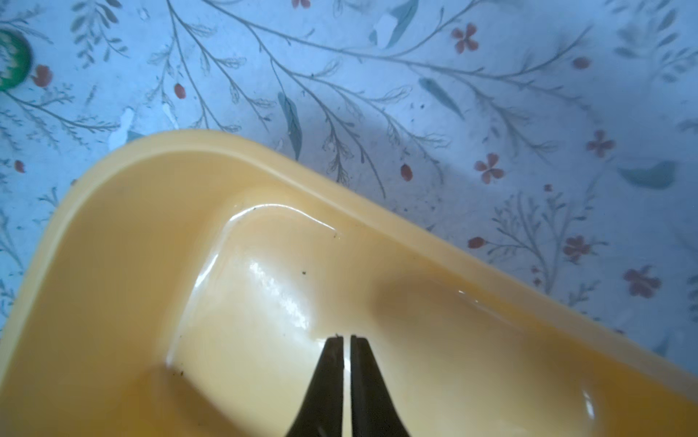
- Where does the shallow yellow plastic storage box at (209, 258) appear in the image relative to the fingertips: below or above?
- above
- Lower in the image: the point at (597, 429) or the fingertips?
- the point at (597, 429)
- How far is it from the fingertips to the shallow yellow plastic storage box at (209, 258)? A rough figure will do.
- 0.09m
